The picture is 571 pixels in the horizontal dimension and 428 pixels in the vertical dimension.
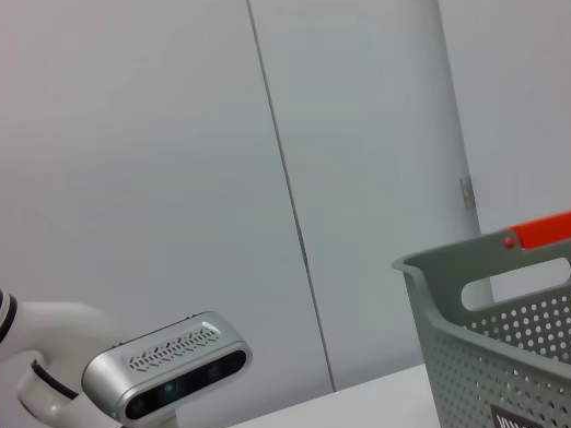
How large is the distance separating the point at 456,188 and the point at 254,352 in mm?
358

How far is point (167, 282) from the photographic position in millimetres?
823

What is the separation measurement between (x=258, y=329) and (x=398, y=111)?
34.6 cm

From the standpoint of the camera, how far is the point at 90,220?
0.80 m

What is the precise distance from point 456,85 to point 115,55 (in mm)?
439

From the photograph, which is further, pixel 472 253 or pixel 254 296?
pixel 254 296

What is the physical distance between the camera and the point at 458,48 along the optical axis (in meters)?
0.87

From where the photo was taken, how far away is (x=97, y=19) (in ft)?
2.60

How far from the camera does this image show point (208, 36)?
82.8 cm

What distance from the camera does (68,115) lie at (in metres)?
0.79

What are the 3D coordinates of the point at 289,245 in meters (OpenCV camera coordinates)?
(0.005, 0.041, 0.864)

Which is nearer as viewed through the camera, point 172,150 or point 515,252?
point 515,252

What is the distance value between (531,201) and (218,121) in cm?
39.5

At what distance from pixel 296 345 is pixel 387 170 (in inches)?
10.44

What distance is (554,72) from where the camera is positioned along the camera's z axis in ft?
2.40

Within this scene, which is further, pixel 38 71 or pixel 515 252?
pixel 38 71

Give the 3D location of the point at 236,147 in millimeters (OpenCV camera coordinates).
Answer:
(-62, -84, 842)

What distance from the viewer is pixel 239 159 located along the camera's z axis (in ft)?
2.77

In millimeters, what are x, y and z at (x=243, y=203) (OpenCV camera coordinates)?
(-54, -13, 847)

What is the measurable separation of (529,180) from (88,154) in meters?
0.53

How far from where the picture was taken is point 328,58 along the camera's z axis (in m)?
0.87
